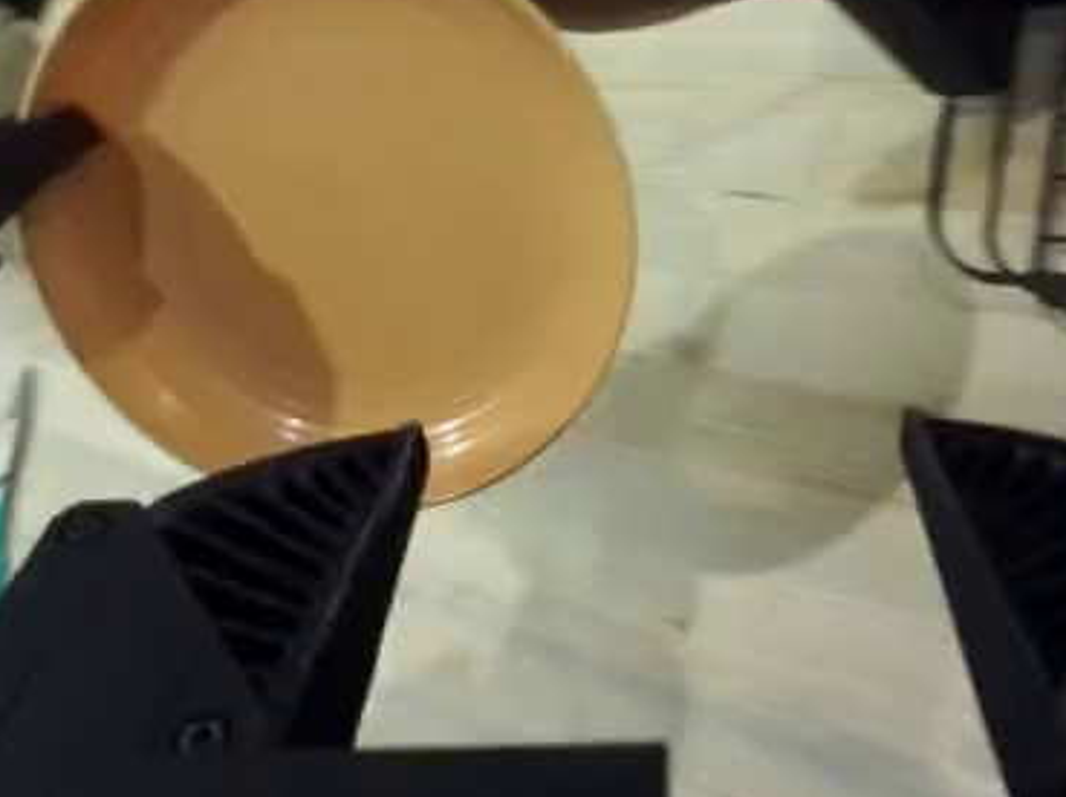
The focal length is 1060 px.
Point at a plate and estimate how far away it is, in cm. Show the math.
Location: (333, 241)
Edge pixels: (85, 164), (633, 234)
Size in pixels = √((633 - 85)² + (234 - 164)²) = 552 px
Real size ≈ 16.6 cm
Depth = focal length × real size / size in pixels = 1060 × 16.6 / 552 = 31.9 cm
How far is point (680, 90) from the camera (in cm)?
57.6
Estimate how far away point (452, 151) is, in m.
0.310
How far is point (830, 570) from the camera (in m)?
0.459
